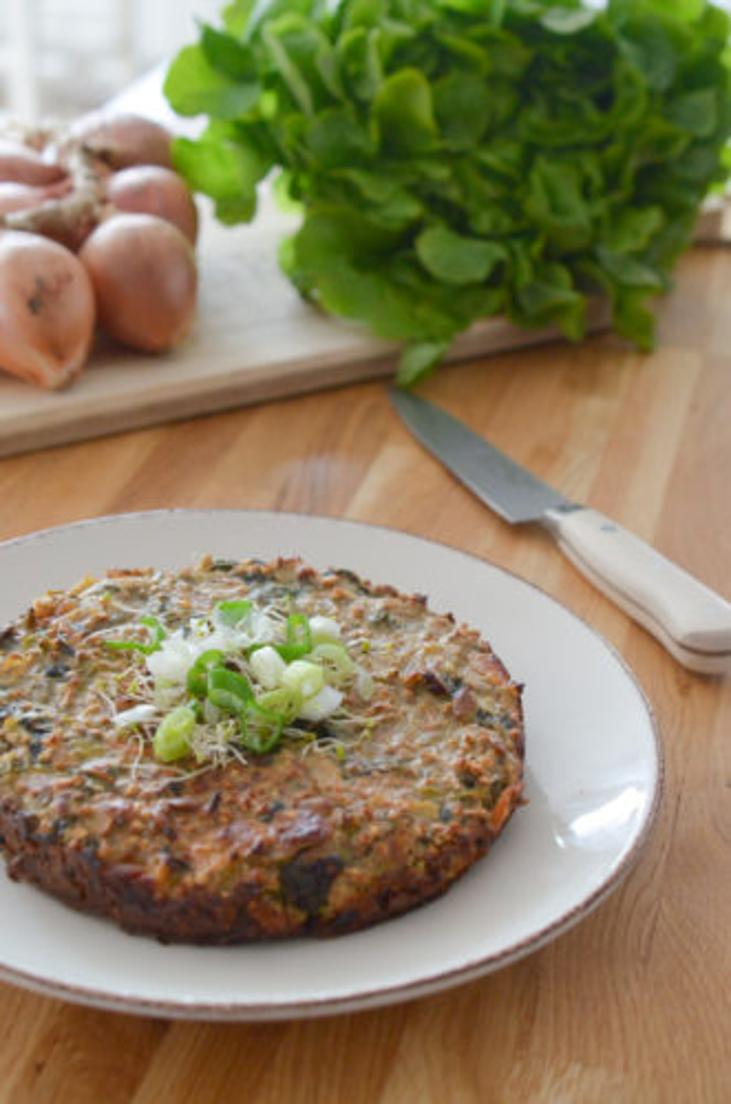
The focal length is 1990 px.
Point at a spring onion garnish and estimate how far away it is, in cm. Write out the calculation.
Position in the image: (244, 681)
Edges: (120, 716), (361, 667)
Size in pixels = sqrt((361 - 120)^2 + (716 - 667)^2) = 246 px
True size: about 7.0 cm
Depth = focal length * true size / size in pixels = 1990 * 7.0 / 246 = 56.6 cm
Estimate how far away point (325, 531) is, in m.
0.686
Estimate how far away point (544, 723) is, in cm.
61.3
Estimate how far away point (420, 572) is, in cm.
67.5
